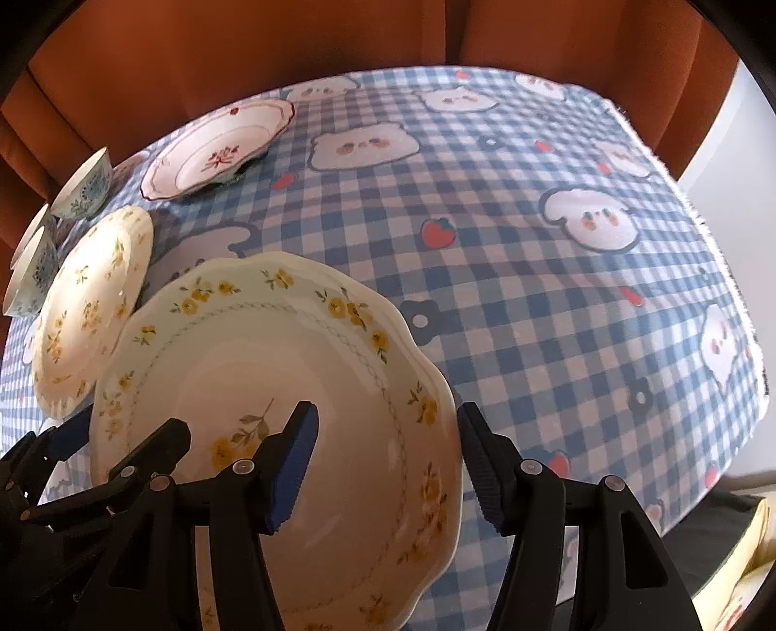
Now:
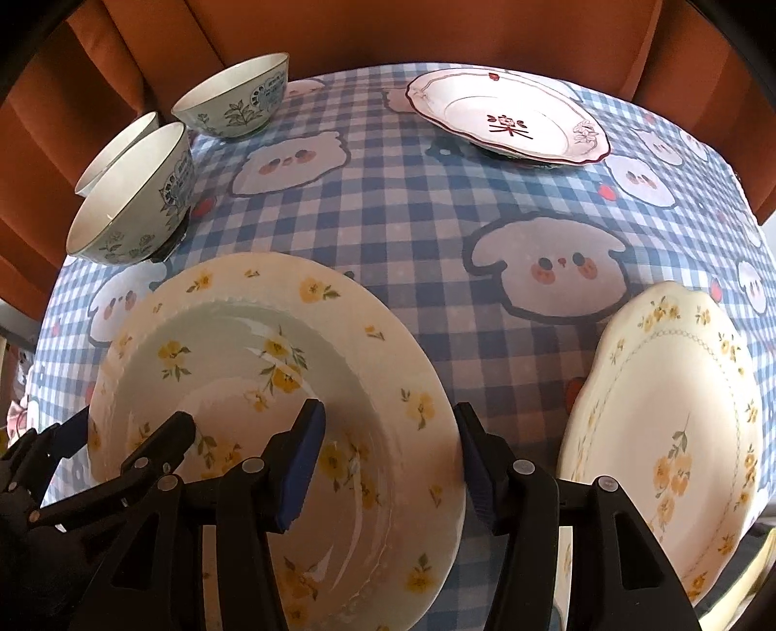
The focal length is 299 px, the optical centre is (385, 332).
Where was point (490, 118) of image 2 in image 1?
[213, 156]
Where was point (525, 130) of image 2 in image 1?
[232, 155]
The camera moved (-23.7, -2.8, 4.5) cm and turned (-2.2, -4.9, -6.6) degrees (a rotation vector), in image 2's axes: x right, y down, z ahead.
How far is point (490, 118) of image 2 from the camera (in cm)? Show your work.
Match in image 1: (213, 156)
Lens distortion: too large to triangulate
Estimated depth ≈ 20.4 cm
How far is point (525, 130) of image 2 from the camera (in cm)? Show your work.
Match in image 1: (232, 155)
Lens distortion: too large to triangulate
Estimated depth ≈ 19.7 cm
